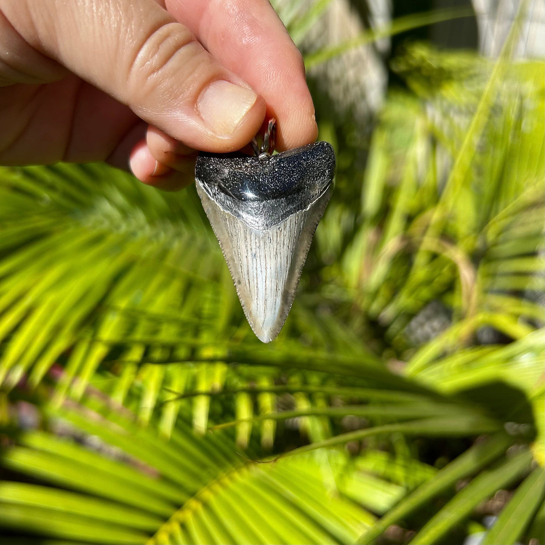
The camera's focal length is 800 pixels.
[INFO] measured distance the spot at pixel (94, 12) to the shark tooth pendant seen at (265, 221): 6cm
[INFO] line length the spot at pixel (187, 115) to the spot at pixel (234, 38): 4cm
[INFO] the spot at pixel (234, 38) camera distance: 22cm
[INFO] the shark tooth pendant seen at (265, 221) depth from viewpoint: 18cm
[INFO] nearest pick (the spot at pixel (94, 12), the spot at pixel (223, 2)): the spot at pixel (94, 12)
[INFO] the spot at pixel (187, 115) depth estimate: 19cm
